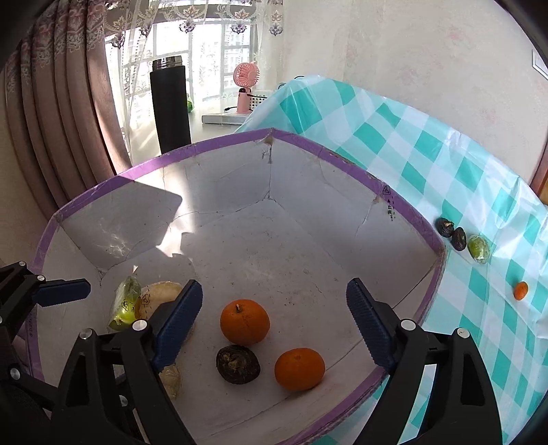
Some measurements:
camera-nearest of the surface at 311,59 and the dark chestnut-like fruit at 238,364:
The dark chestnut-like fruit at 238,364
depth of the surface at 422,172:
13.6 in
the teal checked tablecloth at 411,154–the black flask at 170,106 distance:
18.7 in
